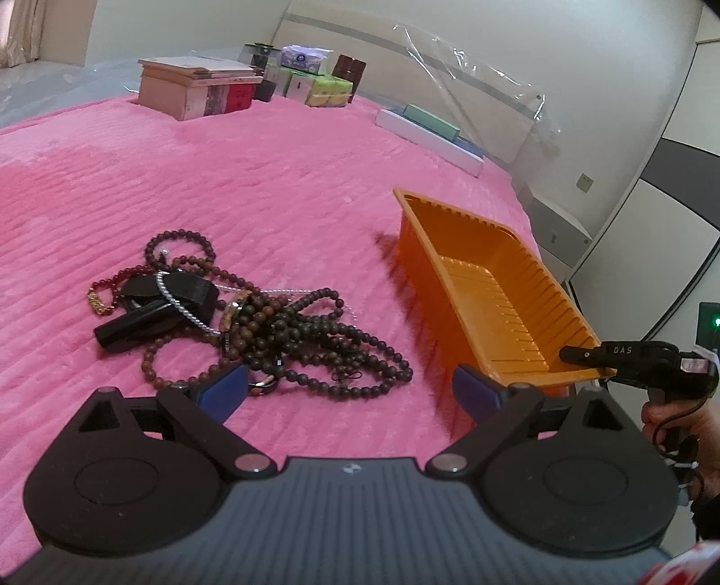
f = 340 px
Estimate depth: the point at column 268, row 474. Round it.
0.06 m
Nearer to camera: the point at column 102, row 302, or the point at column 487, row 69?
The point at column 102, row 302
The point at column 105, row 103 — depth? Round it.
0.47 m
Let me know the depth of the point at column 478, row 179. Round it.
0.89 m
What's the z-distance of the point at column 247, row 425 from the camera? Round it.
0.18 m
How far away does the point at column 178, row 229 sit from the point where this was shot? Round it.
0.28 m
